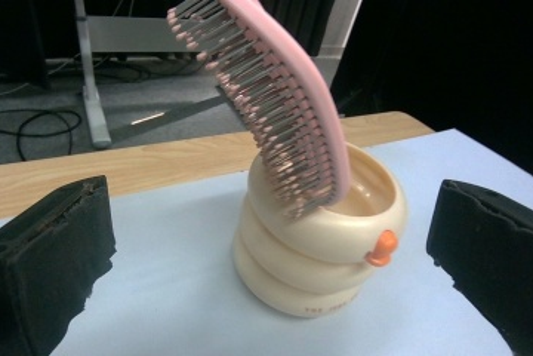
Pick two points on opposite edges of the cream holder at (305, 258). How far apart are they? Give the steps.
Actual size ≈ 9.6 cm
Edges: (241, 211), (396, 246)
Size in the image = √((396 - 241)² + (246 - 211)²) = 159 px
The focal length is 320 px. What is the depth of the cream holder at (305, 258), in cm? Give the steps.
Distance from the camera = focal length · actual size / size in the image = 320 · 9.6 / 159 = 19.3 cm
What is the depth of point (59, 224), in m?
0.067
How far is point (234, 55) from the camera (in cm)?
10.6
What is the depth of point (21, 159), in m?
1.186
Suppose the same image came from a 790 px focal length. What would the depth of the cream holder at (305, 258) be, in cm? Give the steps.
Distance from the camera = focal length · actual size / size in the image = 790 · 9.6 / 159 = 47.7 cm
